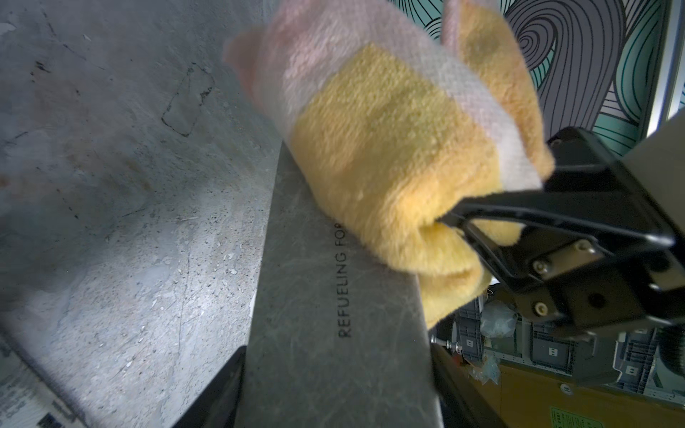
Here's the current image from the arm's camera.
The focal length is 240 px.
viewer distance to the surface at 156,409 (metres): 0.157
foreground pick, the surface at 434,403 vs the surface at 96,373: surface at 434,403
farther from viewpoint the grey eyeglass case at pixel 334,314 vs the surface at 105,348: surface at 105,348
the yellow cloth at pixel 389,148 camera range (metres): 0.085
